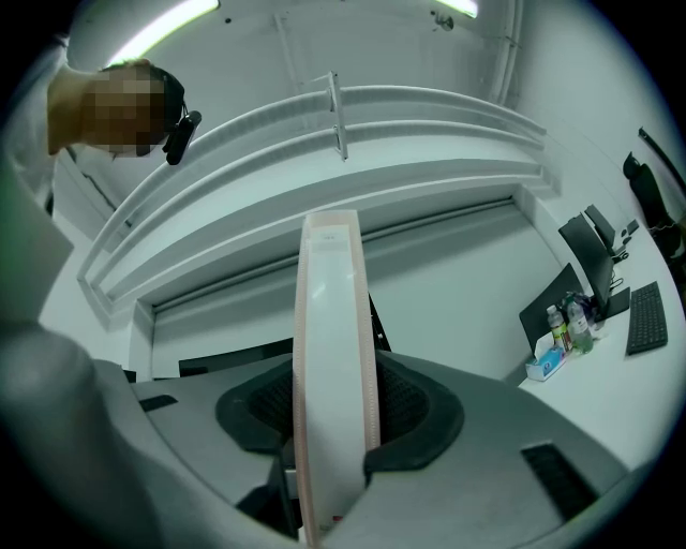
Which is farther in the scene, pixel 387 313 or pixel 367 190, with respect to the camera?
pixel 367 190

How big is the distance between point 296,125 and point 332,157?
246 millimetres

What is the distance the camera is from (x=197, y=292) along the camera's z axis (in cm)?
93.6

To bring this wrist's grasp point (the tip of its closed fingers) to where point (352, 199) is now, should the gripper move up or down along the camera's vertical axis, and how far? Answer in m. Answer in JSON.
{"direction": "up", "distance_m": 0.480}

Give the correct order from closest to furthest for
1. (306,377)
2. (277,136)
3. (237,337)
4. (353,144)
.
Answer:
(306,377) < (277,136) < (353,144) < (237,337)

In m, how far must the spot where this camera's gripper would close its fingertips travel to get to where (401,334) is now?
0.73

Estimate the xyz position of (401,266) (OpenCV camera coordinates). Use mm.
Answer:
(347, -32, 889)

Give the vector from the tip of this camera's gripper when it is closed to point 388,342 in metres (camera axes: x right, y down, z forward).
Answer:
(0.234, 0.282, 0.607)

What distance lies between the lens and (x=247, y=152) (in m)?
0.62

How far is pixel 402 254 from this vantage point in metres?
0.93

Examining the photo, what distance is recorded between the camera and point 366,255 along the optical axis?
37.46 inches

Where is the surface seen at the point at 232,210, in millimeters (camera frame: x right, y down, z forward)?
(-655, -371, 835)

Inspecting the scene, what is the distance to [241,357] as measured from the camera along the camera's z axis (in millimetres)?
347

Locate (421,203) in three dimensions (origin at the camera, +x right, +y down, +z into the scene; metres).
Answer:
(0.513, -0.436, 0.915)

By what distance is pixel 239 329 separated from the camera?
2.705ft

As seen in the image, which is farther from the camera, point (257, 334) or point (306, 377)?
point (257, 334)

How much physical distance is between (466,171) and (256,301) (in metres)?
1.80

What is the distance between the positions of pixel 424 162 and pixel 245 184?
111.3 centimetres

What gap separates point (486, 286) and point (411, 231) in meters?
0.58

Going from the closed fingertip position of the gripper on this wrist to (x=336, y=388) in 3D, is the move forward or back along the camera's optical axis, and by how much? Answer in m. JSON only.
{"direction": "back", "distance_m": 0.036}

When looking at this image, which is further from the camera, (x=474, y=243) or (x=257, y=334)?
(x=474, y=243)

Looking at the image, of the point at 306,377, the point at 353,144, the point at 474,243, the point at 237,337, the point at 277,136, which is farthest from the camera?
the point at 474,243

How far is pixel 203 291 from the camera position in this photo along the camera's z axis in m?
0.94

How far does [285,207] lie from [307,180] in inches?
8.07

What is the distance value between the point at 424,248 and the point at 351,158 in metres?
0.69

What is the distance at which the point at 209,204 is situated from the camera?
74.3 centimetres

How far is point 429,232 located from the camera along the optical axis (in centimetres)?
98.2
